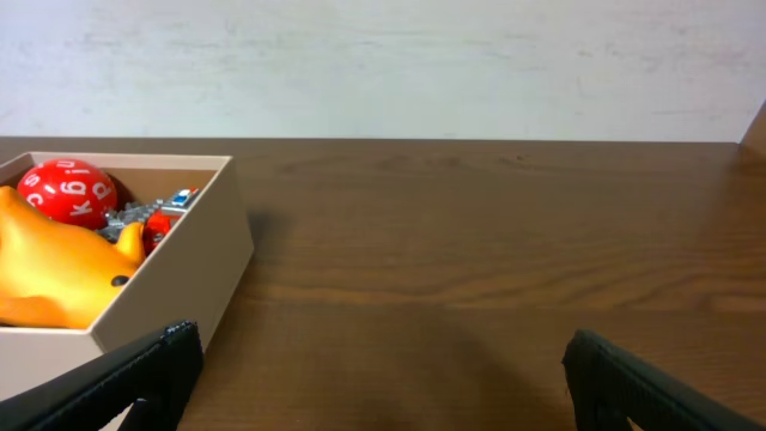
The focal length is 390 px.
the toy located at (65,269) lateral position vs fingertips:
Left 201 mm.
the red ball located at (65,186) distance (gripper tips):
328 mm.
fingers to the toy located at (65,269) forward along the gripper's axis:
135 mm.
